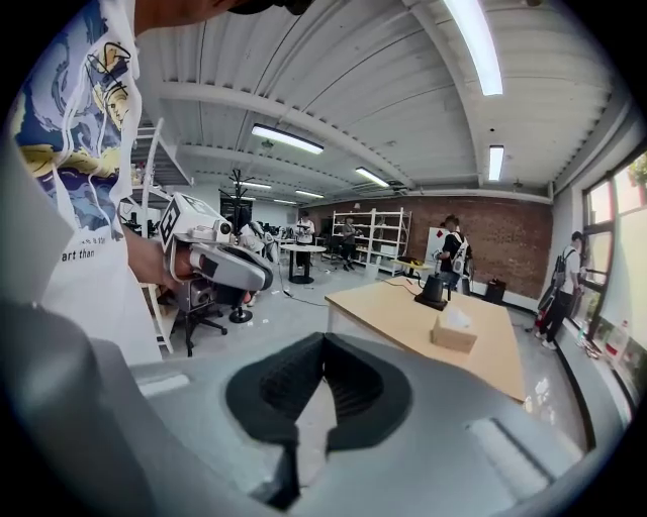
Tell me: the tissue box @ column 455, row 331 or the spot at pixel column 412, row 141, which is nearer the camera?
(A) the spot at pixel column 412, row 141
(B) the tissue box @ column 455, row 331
(B) the tissue box @ column 455, row 331
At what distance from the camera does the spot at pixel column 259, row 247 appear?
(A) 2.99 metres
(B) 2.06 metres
(B) 2.06 metres
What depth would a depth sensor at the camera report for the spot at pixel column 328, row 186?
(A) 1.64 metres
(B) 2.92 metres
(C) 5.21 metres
(C) 5.21 metres
